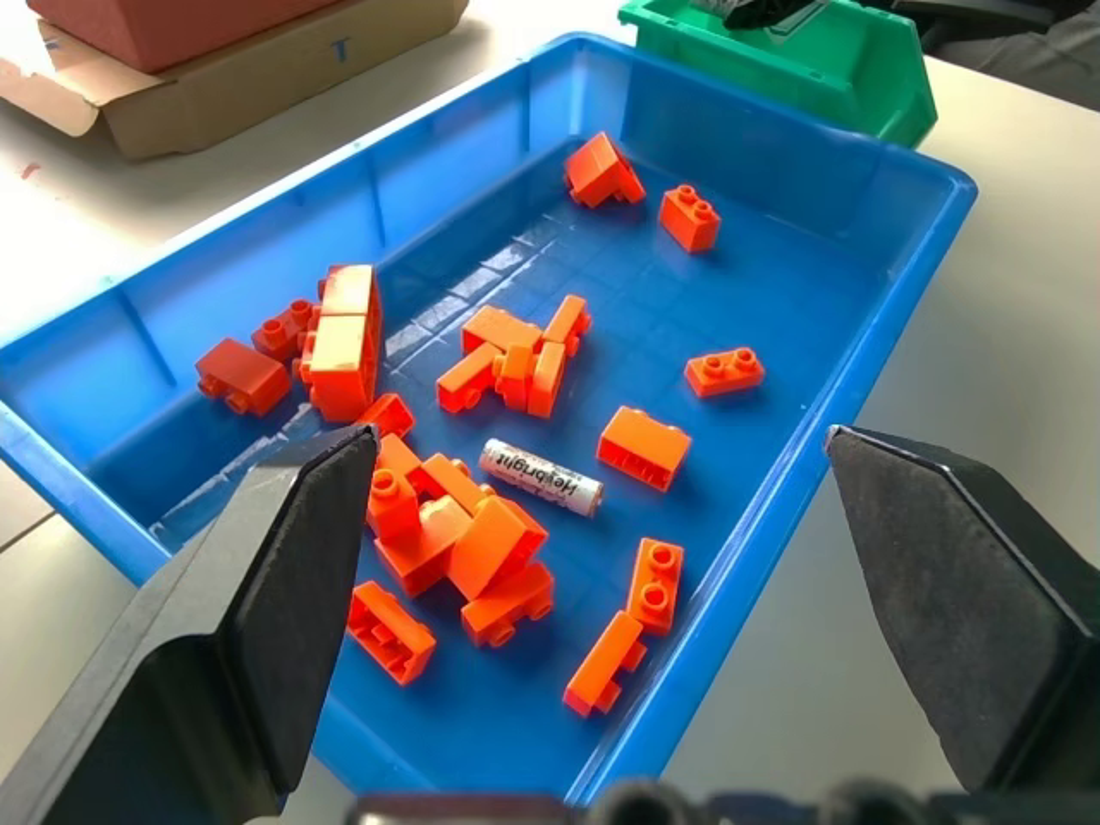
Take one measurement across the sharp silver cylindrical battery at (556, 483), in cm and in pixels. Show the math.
Actual size ≈ 4.5 cm
Endpoints: (482, 452), (599, 502)
Apparent size = √((599 - 482)² + (502 - 452)²) = 127 px
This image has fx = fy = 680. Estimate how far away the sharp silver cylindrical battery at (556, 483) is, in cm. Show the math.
Distance from the camera = focal length × actual size / apparent size = 680 × 4.5 / 127 = 24.1 cm
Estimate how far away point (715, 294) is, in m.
0.316
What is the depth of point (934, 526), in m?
0.074
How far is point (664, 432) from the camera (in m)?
0.245
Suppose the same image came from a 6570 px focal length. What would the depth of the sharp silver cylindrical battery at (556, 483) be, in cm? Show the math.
Distance from the camera = focal length × actual size / apparent size = 6570 × 4.5 / 127 = 232.8 cm
